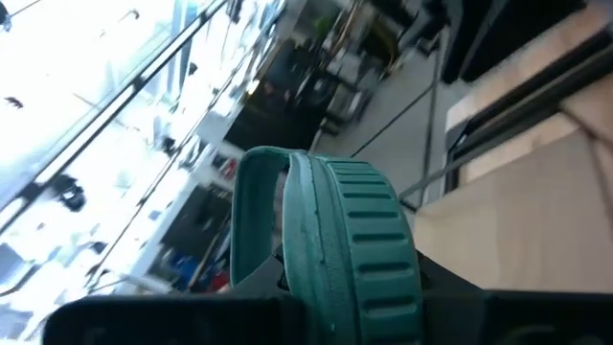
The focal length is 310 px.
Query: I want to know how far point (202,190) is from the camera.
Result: 3.02 m
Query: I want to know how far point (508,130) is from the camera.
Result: 0.51 m
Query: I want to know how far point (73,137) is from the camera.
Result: 2.36 m
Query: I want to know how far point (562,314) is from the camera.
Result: 0.04 m
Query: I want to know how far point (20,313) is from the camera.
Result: 3.15 m
